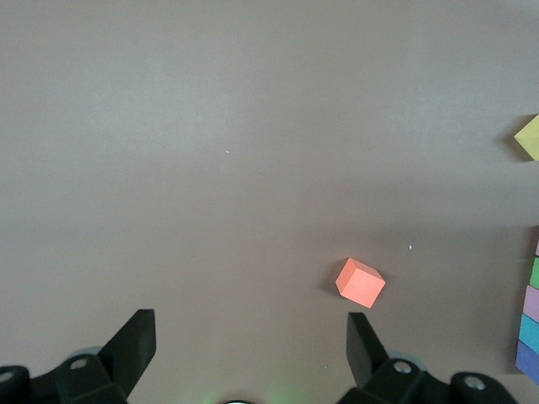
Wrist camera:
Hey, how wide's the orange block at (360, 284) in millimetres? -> around 78 mm
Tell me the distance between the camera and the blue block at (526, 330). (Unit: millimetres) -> around 657 mm
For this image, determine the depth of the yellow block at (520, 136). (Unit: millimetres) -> around 592 mm
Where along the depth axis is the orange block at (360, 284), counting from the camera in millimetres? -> around 604 mm
